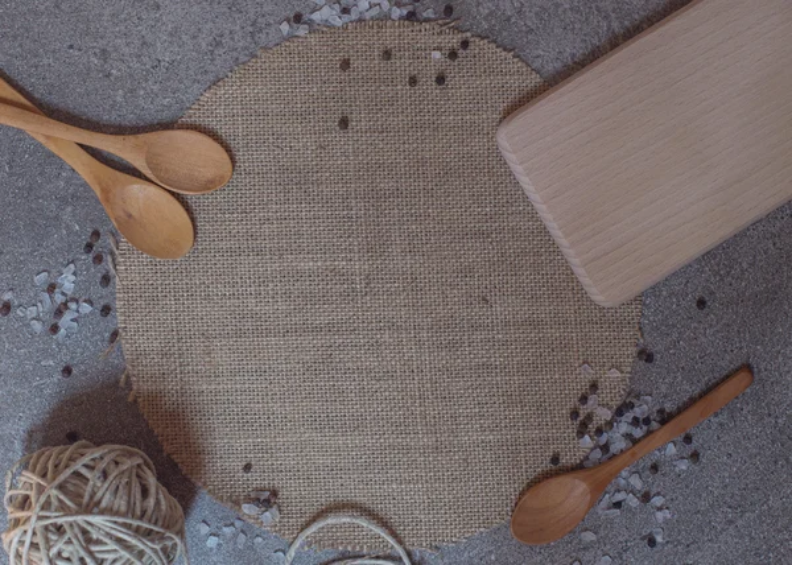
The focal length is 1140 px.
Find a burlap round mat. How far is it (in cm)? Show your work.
Pixel: (367, 292)
Endpoints: (351, 27), (411, 545)
Span in pixels = sqrt((411 - 351)**2 + (545 - 27)**2) = 521 px
True span ~ 25.0 cm
Distance from the camera = focal length * true span / span in pixels = 1140 * 25.0 / 521 = 54.7 cm
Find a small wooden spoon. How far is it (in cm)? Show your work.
Pixel: (590, 483)
Endpoints: (514, 533), (751, 372)
Span in pixels = sqrt((751 - 514)**2 + (533 - 372)**2) = 287 px
True span ~ 13.7 cm
Distance from the camera = focal length * true span / span in pixels = 1140 * 13.7 / 287 = 54.4 cm
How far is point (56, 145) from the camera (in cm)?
53.4
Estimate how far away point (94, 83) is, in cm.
54.4
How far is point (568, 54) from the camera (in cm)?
54.2
